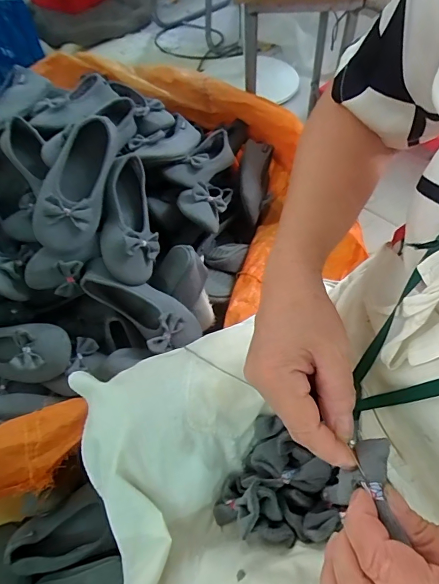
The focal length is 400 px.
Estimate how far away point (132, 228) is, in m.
0.661
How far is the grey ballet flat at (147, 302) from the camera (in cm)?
68.9
